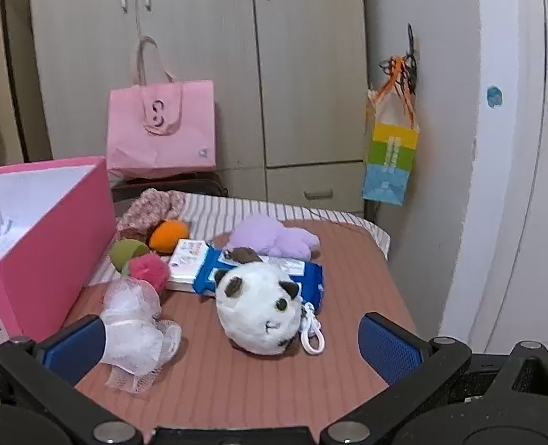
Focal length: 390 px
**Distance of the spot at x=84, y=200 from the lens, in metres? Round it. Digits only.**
0.42

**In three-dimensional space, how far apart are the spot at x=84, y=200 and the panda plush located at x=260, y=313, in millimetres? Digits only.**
260

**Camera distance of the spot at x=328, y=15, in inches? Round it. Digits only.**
43

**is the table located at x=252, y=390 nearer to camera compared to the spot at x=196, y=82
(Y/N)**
Y.

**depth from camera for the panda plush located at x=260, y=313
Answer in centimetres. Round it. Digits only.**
30

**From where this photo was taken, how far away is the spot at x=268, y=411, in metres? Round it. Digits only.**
0.27

